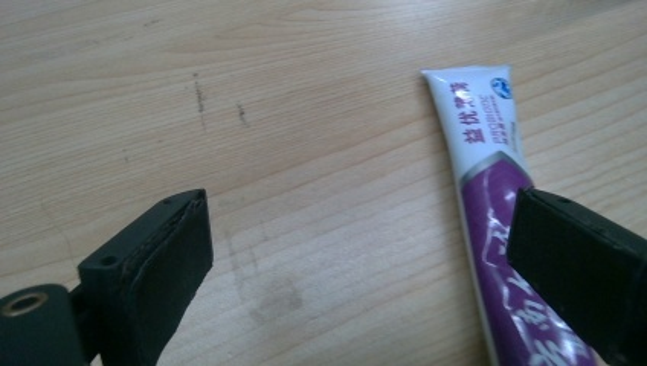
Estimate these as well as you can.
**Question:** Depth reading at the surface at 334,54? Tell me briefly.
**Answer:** Estimated at 7.8 inches.

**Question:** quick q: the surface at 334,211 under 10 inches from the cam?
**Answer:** yes

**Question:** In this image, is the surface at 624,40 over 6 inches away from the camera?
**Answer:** yes

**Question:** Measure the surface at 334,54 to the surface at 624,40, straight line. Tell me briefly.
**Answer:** 6.6 inches or so.

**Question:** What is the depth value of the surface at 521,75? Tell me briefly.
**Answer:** The camera is 7.2 inches from the surface at 521,75.

